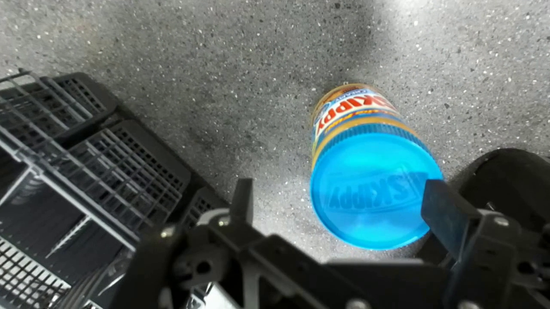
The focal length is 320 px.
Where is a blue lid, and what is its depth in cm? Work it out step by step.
Position in the image: (375, 166)
Edge pixels: (358, 246), (390, 127)
Apparent size = sqrt((390 - 358)**2 + (246 - 127)**2) = 123 px
Real size ~ 6.8 cm
Depth = focal length * real size / apparent size = 320 * 6.8 / 123 = 17.7 cm
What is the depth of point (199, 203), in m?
0.307
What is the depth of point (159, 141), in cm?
31.9
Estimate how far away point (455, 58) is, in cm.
26.4
